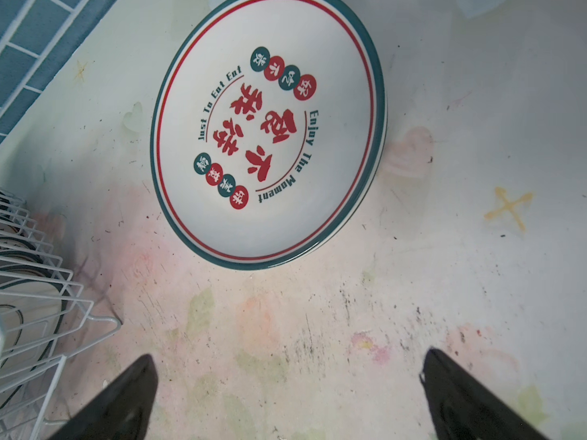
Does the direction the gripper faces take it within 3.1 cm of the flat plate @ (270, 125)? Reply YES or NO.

NO.

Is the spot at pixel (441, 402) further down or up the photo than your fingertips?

Down.

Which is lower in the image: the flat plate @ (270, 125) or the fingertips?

The fingertips.

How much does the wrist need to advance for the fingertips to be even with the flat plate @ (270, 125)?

160 mm.

